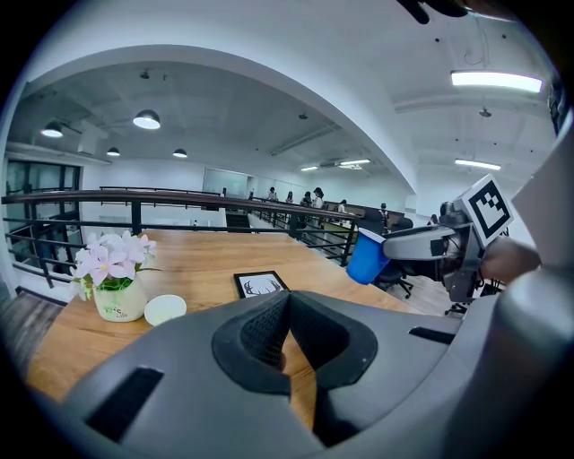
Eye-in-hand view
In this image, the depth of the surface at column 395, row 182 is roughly 4.277 meters.
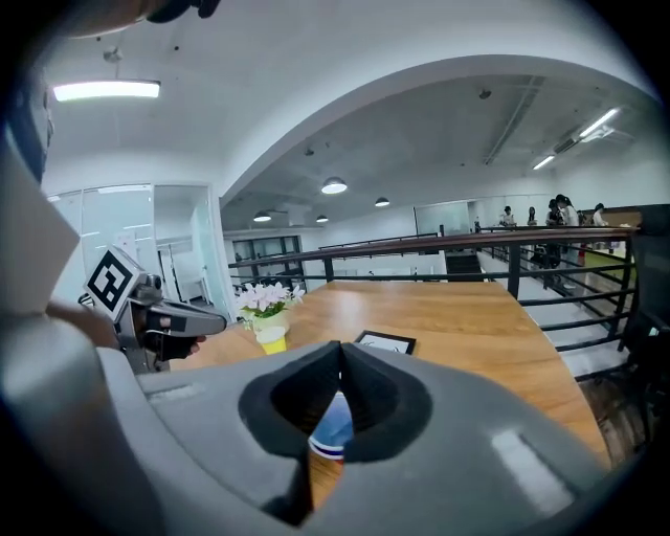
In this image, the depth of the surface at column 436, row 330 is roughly 0.393 meters.
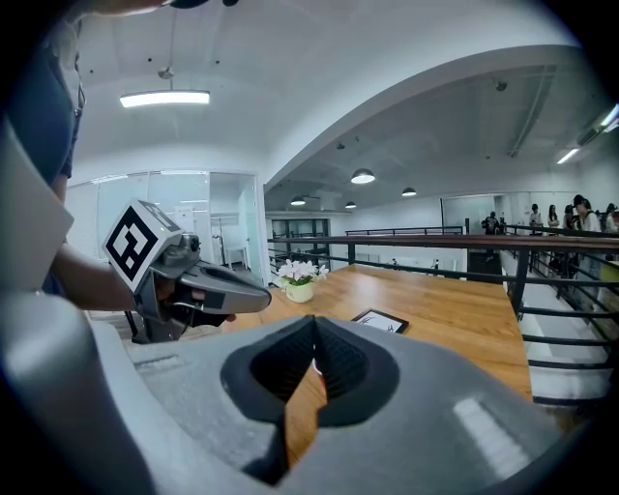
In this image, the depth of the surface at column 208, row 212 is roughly 2.310 meters.
